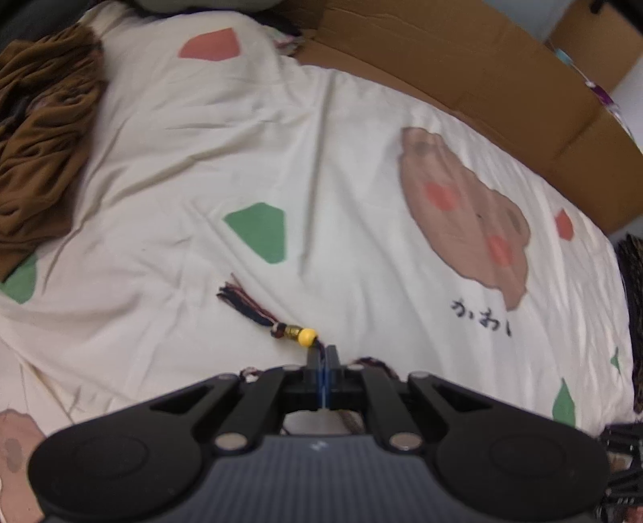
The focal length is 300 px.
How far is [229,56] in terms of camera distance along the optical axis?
9.58 inches

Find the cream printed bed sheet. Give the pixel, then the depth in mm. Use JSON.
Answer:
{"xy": [249, 133], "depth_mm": 237}

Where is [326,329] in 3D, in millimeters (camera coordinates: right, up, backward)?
(5, -31, -192)

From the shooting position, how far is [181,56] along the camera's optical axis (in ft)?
0.721

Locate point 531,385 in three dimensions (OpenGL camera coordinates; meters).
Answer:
(0.202, -0.098, -0.215)

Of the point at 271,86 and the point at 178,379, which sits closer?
the point at 178,379

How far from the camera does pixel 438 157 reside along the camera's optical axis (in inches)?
11.69

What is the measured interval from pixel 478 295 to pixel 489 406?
19.0 centimetres

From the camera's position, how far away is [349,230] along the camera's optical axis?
22.8cm

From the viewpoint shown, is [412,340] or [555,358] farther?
[555,358]

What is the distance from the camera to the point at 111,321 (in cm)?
15.7

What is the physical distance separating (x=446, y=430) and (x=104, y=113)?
33.3cm

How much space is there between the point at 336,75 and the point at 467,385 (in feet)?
1.274

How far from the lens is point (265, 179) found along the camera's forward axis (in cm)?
22.7

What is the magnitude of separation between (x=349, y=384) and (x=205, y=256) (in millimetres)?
134

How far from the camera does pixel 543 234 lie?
0.316m

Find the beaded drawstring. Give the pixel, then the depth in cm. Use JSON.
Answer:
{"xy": [308, 336], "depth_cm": 15.6}

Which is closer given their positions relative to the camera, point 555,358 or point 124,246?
point 124,246

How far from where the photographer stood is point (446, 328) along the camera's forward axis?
0.708 ft
